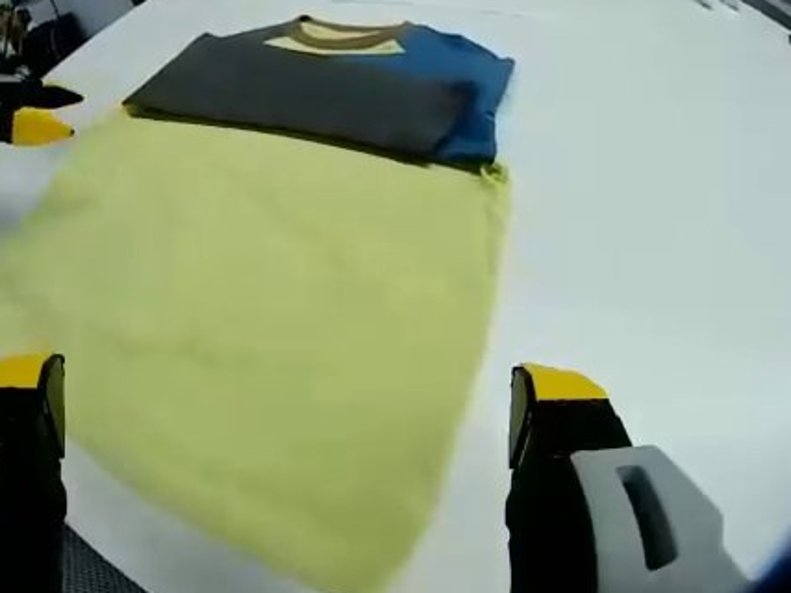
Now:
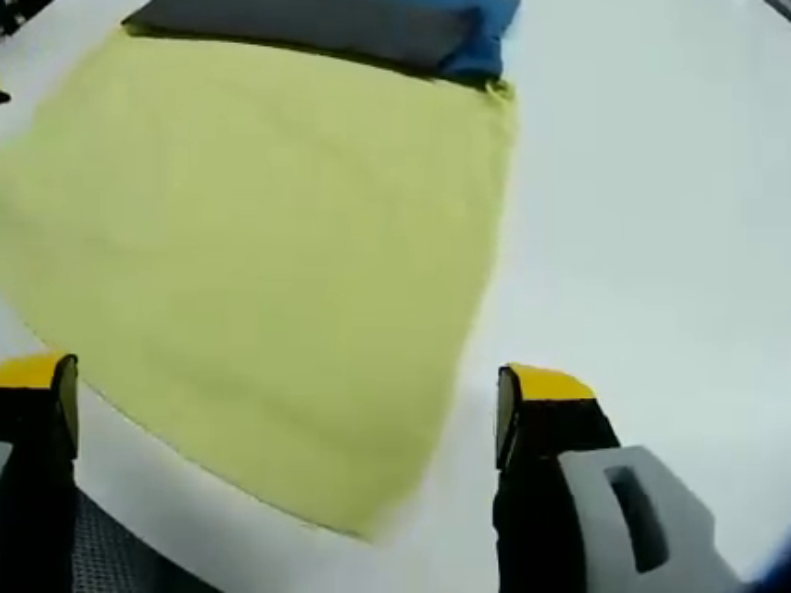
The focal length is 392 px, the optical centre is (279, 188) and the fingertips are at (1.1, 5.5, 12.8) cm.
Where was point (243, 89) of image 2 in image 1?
[243, 182]
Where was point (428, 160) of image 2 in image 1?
[423, 254]
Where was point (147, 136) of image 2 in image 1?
[152, 229]
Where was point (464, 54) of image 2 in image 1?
[458, 136]
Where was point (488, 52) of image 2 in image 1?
[482, 132]
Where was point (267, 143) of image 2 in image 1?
[267, 241]
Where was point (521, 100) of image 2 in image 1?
[513, 183]
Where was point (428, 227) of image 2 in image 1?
[423, 321]
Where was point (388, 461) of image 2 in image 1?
[388, 529]
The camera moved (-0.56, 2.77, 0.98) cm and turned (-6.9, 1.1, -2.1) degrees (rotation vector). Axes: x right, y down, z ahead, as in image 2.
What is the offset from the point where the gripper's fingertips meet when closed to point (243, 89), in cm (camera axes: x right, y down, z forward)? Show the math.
In image 1: (243, 182)
Lens distortion: small
Corrected for the turn = (243, 182) rotated by (6.9, -1.1, 2.1) degrees = (236, 133)
Shift in y = 133 − 89 = 44 px
Pixels from centre = 133 − 188 = -55 px
Depth = (focal length × move down − pixels from centre × move ahead) / shift = (392 × 2.77 − (-55) × 0.98) / 44 = (1085.84 − (-53.9)) / 44 = 1139.74 / 44 = 25.9 cm
Right of the camera ≈ -2.4 cm
Down from the camera ≈ -6.7 cm
From the fingertips = (right, down, depth) − fingertips = (-2.4, -6.7, 25.9) − (1.1, 5.5, 12.8) = (-3.5, -12.2, 13.1) cm
Between the fingers? no
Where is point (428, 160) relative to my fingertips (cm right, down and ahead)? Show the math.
In image 1: (423, 254)
Lens distortion: too large to triangulate
Depth by eye ≈ 18.8 cm
Right of the camera ≈ 7.6 cm
Down from the camera ≈ -1.4 cm
From the fingertips = (right, down, depth) − fingertips = (7.6, -1.4, 18.8) − (1.1, 5.5, 12.8) = (6.5, -6.9, 6.0) cm
Between the fingers? no
